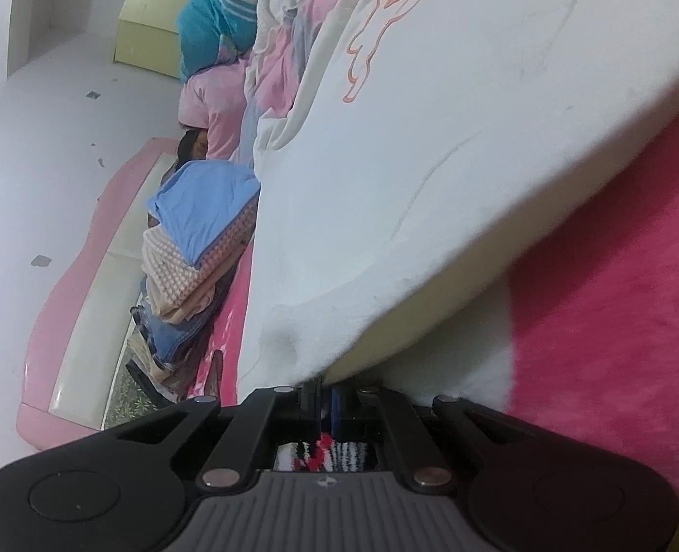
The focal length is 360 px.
The range from the camera to point (220, 222) is 23 in.
The range from the camera to point (453, 319) is 4 in.
The range from the camera to point (74, 412) is 33 in.
The range from the camera to point (54, 63) is 62 in.
The range from the camera to point (196, 438) is 3 in.
The range from the camera to point (132, 43) is 67 in.
From where the picture was taken, point (172, 211) is about 25 in away.
